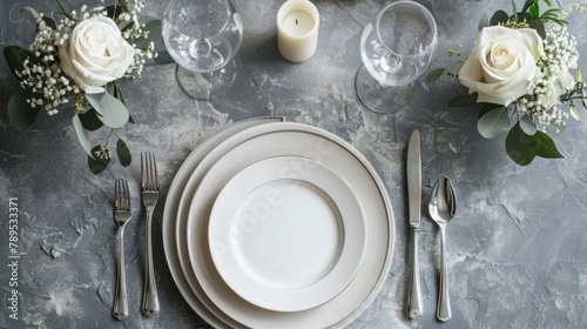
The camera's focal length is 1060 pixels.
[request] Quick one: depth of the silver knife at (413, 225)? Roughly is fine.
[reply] approximately 1.3 m
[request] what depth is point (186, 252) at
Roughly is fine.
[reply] approximately 1.3 m
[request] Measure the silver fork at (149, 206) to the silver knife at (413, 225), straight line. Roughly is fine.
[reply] approximately 0.3 m
